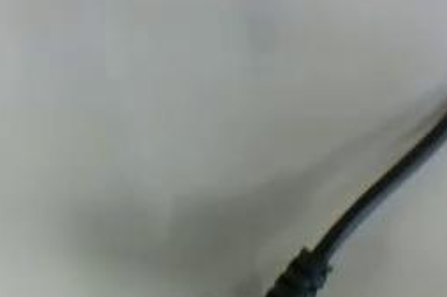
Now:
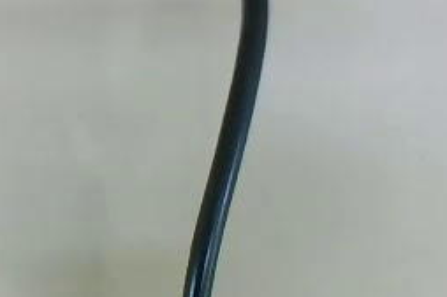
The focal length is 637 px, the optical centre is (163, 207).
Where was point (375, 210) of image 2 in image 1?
out of view
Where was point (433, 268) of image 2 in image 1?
out of view
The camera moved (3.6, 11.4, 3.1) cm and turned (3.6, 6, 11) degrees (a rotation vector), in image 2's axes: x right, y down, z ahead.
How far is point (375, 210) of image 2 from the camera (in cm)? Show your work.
In image 1: out of view, so can't triangulate
Estimated depth ≈ 22.3 cm
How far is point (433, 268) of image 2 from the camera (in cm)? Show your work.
In image 1: out of view, so can't triangulate
Estimated depth ≈ 22.8 cm
